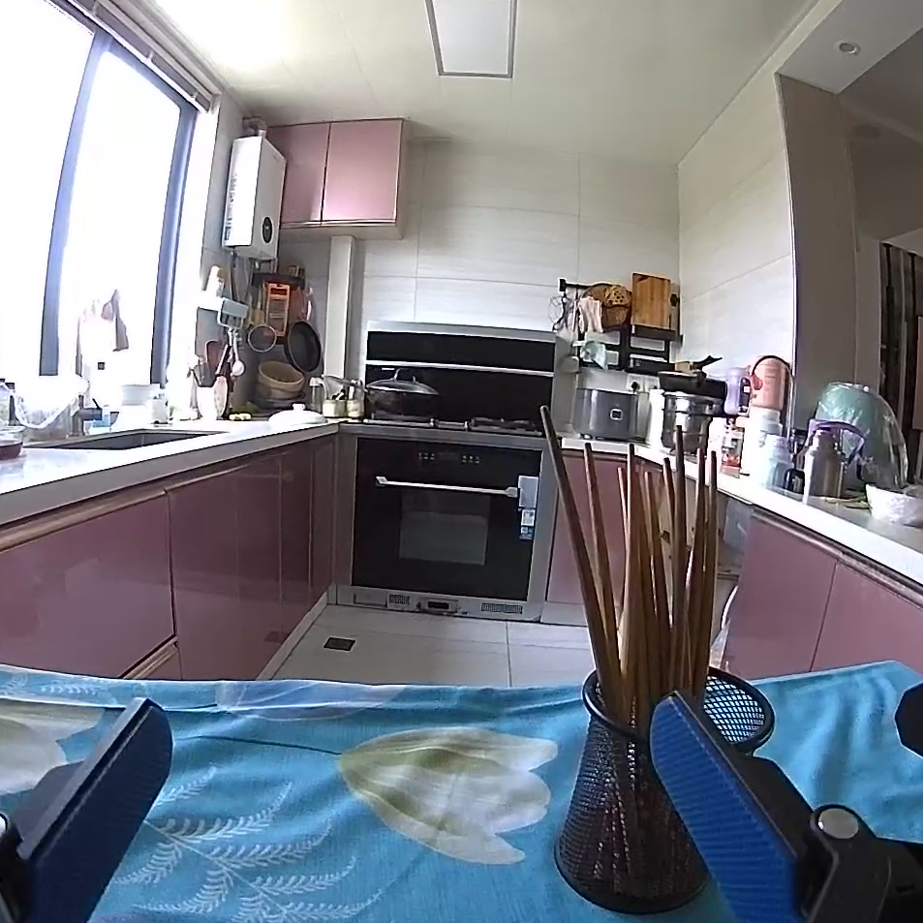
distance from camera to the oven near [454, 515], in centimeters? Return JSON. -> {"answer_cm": 246.7}
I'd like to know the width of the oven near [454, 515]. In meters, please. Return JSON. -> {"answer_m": 0.828}
